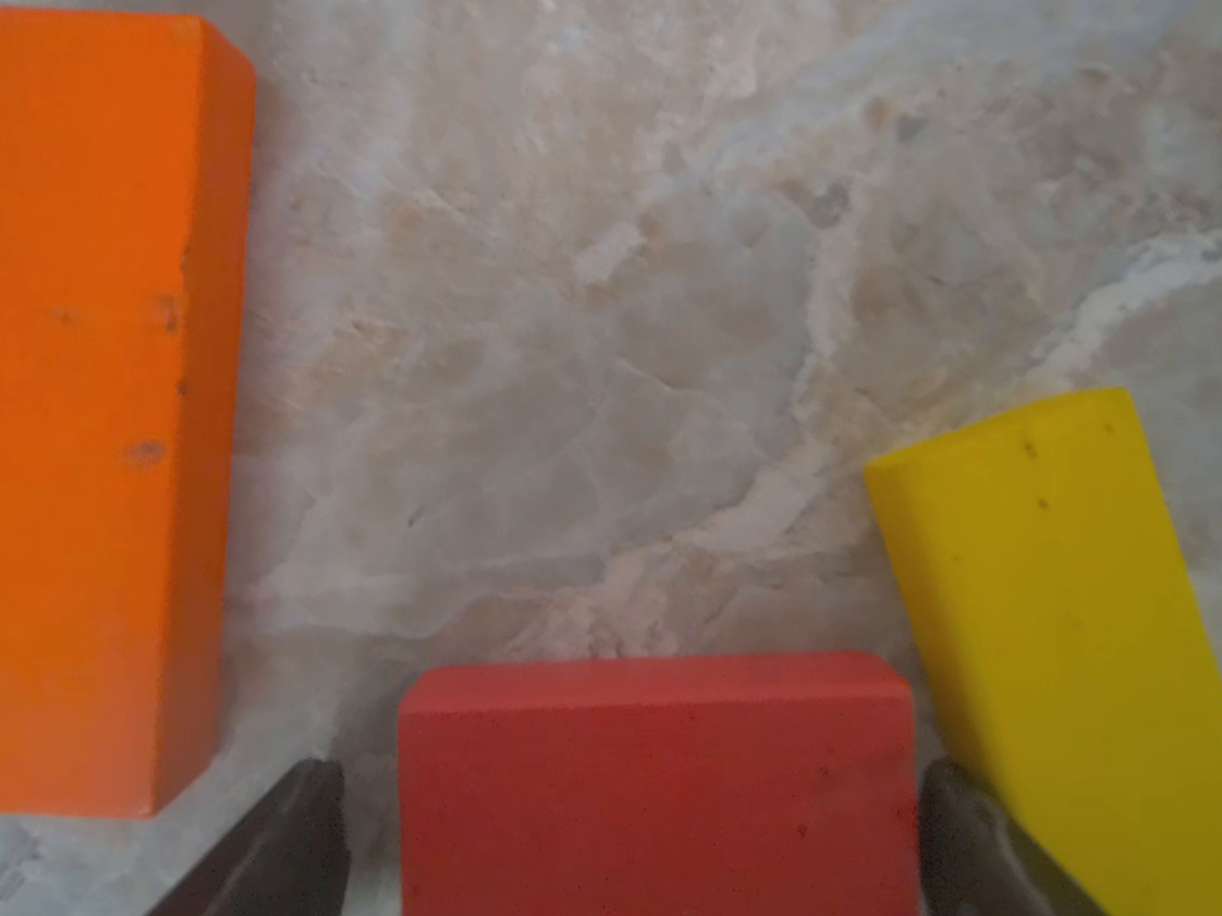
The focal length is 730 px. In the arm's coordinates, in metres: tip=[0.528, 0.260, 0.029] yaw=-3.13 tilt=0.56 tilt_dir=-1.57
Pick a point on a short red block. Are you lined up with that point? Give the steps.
Short red block: pixel (659, 813)
Spot straight below the gripper: (624, 794)
Gap right in the image ≈ 0.004 m
Gap up in the image ≈ 0.001 m
Image right, in the arm's axes = (cos(yaw), sin(yaw)) = (cos(-3.13), sin(-3.13)) = (-1.000, -0.012)
Image up, in the arm's axes = (-sin(yaw), cos(yaw)) = (0.012, -1.000)
Move = gap right × image right + gap up × image up = 0.004 × (-1.000, -0.012) + 0.001 × (0.012, -1.000) = (-0.004, -0.001) m
Target = tip + move = (0.528, 0.260) + (-0.004, -0.001) = (0.524, 0.259) m
Distance to move = √((-0.004)² + (-0.001)²) = 0.004 m
Lined up (within 0.02 m)? 0.004 < 0.02, so yes
